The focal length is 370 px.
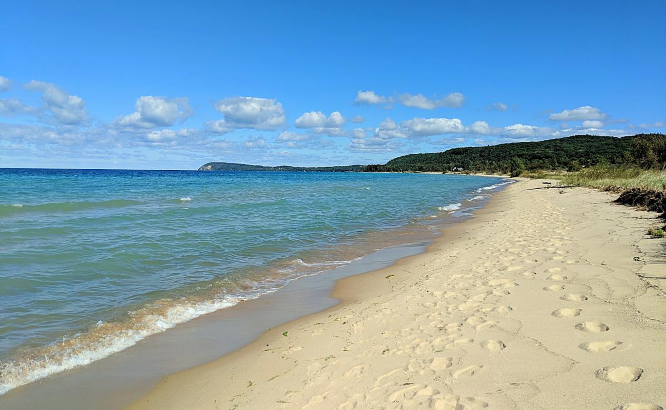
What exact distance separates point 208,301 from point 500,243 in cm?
726

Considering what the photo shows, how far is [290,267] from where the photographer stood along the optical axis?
9.28 metres

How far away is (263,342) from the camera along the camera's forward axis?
16.8 feet

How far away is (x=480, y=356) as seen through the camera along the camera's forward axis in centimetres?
361

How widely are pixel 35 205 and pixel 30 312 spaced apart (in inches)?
693

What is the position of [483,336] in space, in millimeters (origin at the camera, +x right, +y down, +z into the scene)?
(1647, 1440, 4043)

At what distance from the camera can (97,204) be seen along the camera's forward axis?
21.2 m

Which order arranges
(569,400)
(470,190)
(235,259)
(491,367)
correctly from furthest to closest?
(470,190)
(235,259)
(491,367)
(569,400)

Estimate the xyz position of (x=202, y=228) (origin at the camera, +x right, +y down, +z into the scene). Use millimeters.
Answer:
(-4971, 885, 14062)

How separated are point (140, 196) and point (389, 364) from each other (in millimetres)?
28688

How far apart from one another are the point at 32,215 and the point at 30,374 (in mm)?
15672

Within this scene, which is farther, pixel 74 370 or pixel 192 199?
pixel 192 199

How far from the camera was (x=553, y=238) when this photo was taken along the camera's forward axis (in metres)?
9.30

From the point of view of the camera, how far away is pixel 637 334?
354cm

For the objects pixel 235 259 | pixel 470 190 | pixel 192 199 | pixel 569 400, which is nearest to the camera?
pixel 569 400

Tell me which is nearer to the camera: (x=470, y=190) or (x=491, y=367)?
(x=491, y=367)

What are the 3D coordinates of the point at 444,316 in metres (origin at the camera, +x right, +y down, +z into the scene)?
(1.47, 1.47, 4.88)

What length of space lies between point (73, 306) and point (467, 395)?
646cm

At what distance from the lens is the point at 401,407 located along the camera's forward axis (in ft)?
9.66

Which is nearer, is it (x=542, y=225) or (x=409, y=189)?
(x=542, y=225)

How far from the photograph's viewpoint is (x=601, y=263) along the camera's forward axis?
635 cm

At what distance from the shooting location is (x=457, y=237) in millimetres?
12281

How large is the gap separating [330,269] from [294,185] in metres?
43.2
